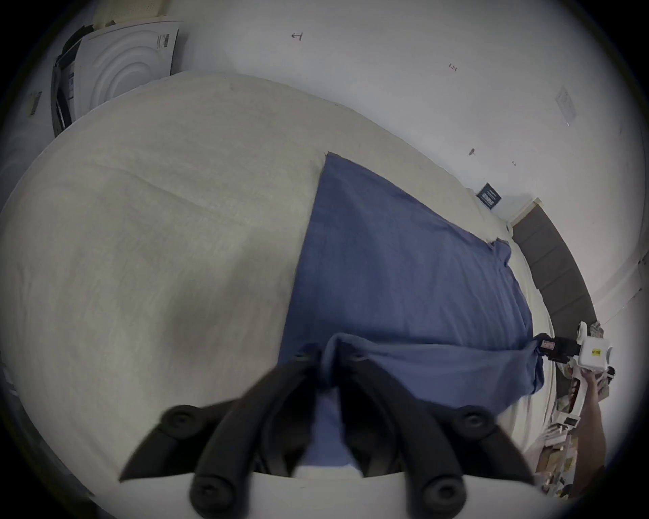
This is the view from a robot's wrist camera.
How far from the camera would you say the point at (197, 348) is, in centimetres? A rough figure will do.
10
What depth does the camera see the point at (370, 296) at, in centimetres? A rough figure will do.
17
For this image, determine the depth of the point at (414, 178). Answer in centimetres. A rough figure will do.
41
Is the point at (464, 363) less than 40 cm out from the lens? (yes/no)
yes
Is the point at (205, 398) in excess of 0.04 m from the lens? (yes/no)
yes
